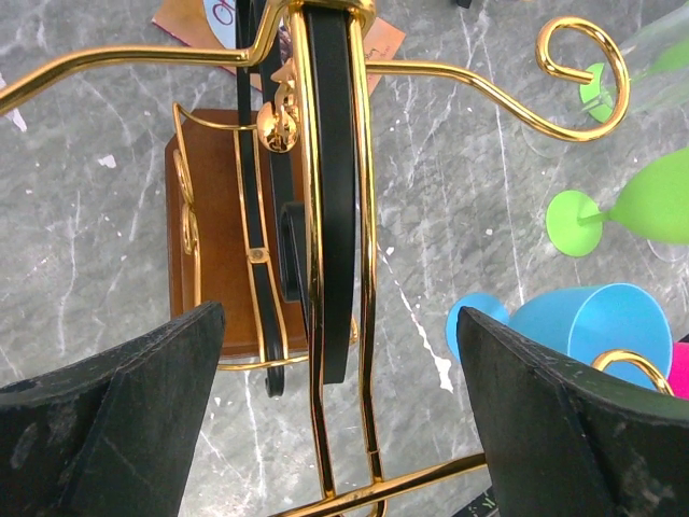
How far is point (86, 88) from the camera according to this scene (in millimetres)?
351

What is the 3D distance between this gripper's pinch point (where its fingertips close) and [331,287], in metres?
0.041

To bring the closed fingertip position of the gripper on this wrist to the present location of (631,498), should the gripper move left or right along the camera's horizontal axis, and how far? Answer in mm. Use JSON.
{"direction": "right", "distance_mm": 41}

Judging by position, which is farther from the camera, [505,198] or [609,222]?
[609,222]

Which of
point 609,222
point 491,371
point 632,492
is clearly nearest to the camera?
point 632,492

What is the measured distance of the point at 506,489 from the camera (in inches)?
4.10

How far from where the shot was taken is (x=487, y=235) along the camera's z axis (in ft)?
1.430

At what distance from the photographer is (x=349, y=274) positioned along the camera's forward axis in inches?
4.36

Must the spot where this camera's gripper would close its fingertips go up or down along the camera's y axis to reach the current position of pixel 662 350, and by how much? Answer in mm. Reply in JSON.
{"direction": "down", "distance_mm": 40}

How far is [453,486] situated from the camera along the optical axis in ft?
1.326

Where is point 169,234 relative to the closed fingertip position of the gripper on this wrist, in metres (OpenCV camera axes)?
(-0.144, -0.041, 0.197)

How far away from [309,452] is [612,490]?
344mm

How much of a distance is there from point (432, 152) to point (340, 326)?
34.9 cm

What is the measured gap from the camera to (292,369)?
37.5cm

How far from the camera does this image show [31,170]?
0.335 metres

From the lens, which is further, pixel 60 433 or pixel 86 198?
pixel 86 198

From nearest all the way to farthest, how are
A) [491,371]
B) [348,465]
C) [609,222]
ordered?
[491,371] < [348,465] < [609,222]

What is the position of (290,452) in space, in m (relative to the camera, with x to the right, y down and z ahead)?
(-0.047, 0.168, 0.368)

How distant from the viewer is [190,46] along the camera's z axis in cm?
37.2

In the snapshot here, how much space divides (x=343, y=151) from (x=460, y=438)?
0.385 meters

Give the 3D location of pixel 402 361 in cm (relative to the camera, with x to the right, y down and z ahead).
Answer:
(5.6, 9.5, 40.1)

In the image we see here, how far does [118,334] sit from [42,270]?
0.253ft

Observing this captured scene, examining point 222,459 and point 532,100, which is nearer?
point 222,459

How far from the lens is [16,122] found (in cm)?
33.5

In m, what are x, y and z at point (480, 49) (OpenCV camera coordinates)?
(0.149, -0.230, 0.453)

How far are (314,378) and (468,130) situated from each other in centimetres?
38.8

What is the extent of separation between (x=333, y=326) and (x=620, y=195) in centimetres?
37.5
